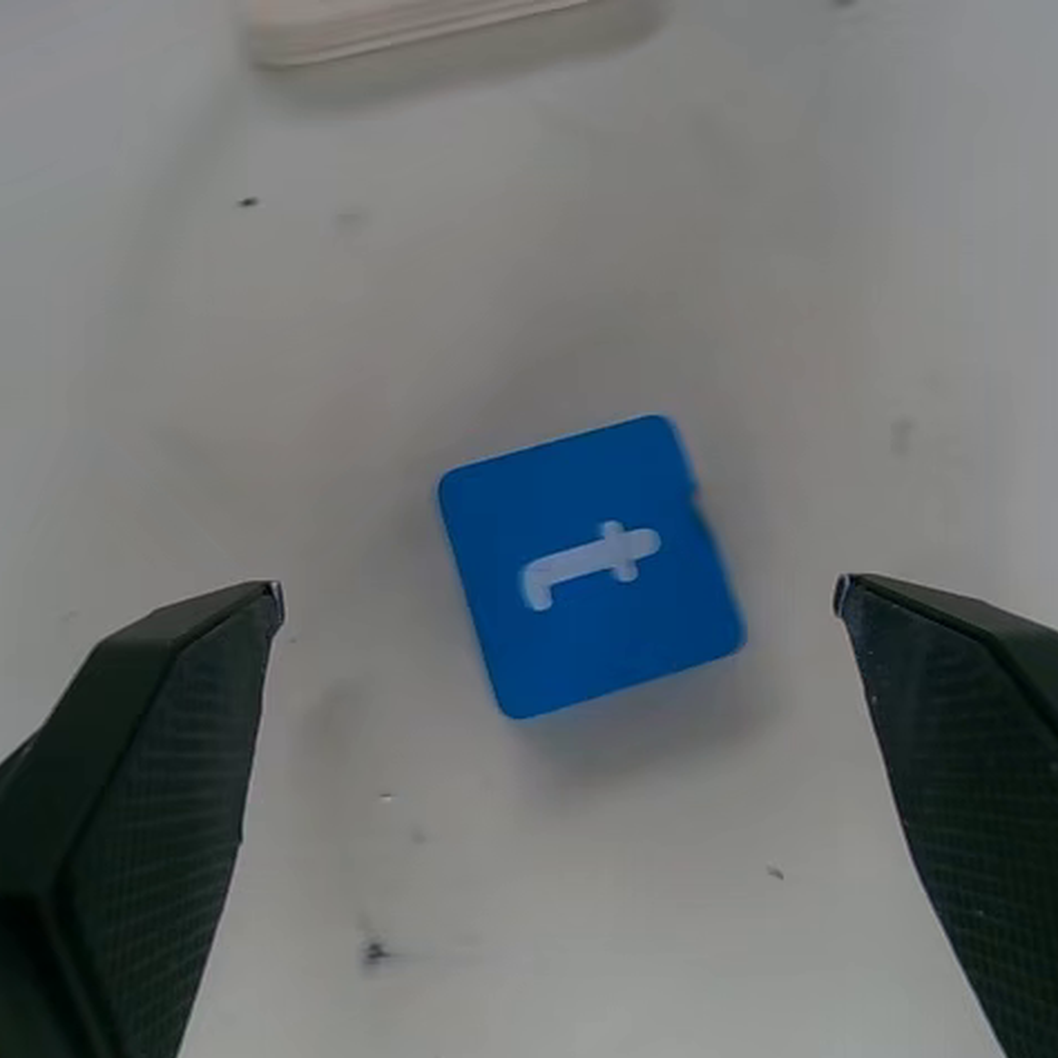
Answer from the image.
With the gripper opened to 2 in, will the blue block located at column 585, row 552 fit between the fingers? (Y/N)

Y

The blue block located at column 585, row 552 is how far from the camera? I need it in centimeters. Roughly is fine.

11 cm

